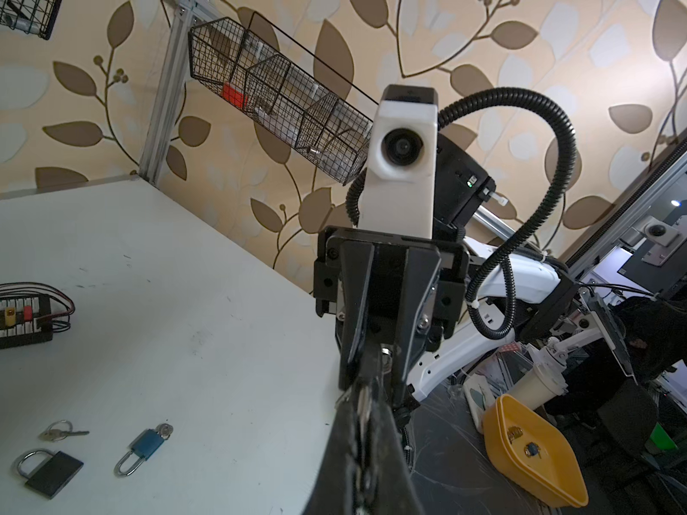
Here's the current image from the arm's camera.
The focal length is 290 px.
From where the camera stands, is the spot at pixel (82, 160) or the spot at pixel (161, 171) closer? the spot at pixel (82, 160)
How far away does the spot at pixel (421, 231) sit from the point where this was shot, in centimeters? roughly 18.5cm
Measure the spot at pixel (317, 73) to the spot at pixel (330, 101), straight line. Answer in centimeters. roughly 7.3cm
Depth reading at the spot at pixel (37, 363), in centimeters? roughly 39.6cm
From where this photo was taken, how far away is the spot at pixel (330, 101), in centimeters? roughly 64.2cm
Give me the range from the camera to the spot at pixel (241, 24). Answer in centimeters. roughly 65.9cm
